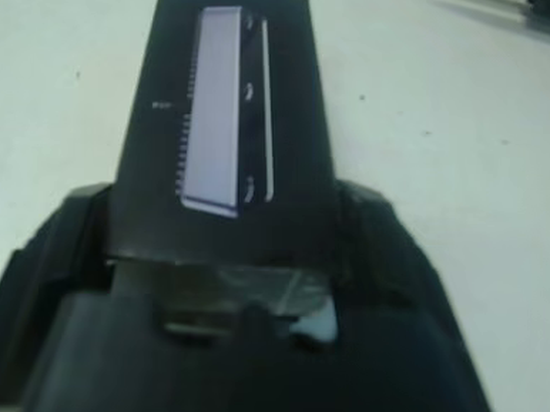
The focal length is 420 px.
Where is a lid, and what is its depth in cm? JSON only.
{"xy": [222, 126], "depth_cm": 11.7}
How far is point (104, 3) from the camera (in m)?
0.205
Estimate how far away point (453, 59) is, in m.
0.219
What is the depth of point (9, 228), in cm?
14.5
